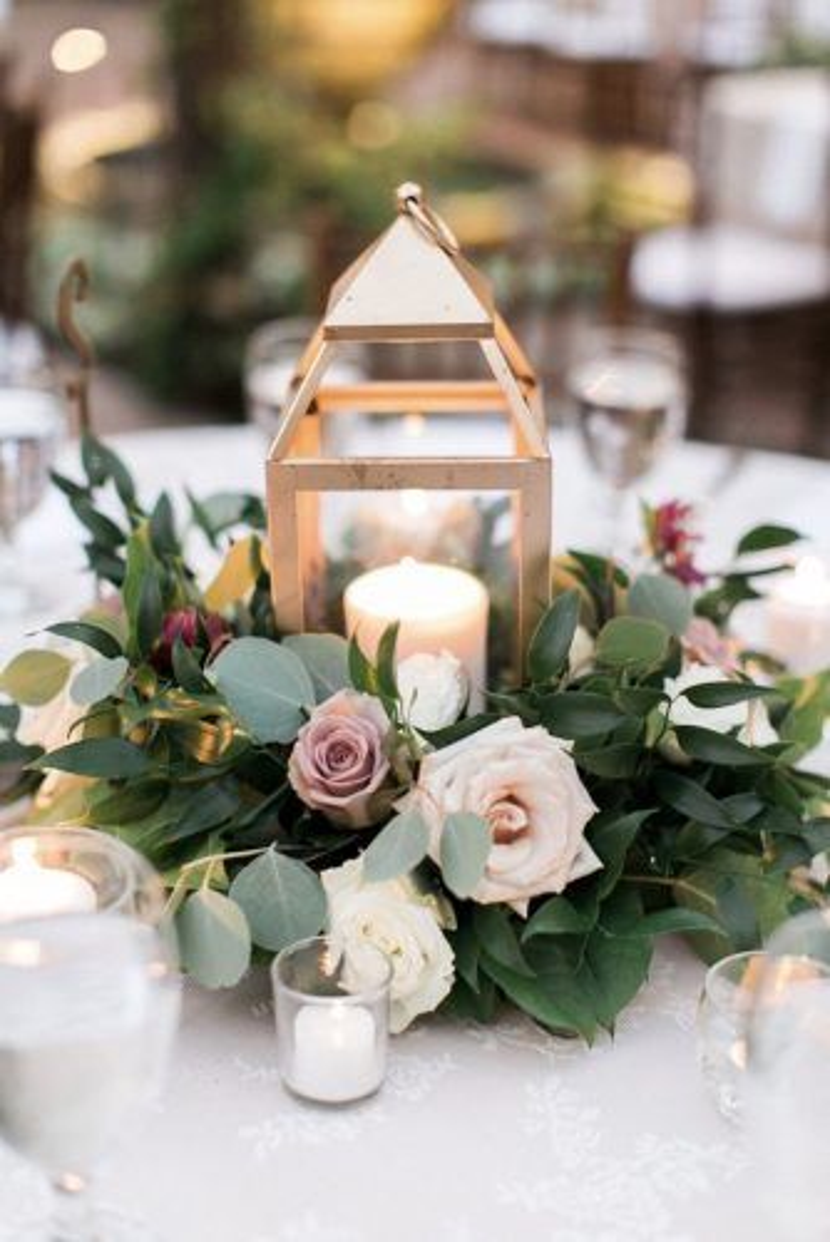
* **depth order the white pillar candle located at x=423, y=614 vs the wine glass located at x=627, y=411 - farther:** The wine glass.
